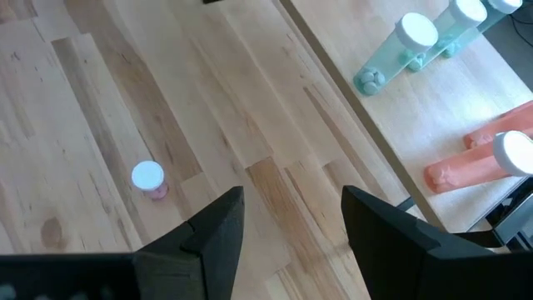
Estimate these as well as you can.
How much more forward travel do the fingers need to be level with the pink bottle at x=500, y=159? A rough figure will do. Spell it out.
four centimetres

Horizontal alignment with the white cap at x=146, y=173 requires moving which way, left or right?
left

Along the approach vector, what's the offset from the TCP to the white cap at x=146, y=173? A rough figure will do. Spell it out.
twelve centimetres

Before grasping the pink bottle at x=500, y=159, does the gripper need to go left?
no

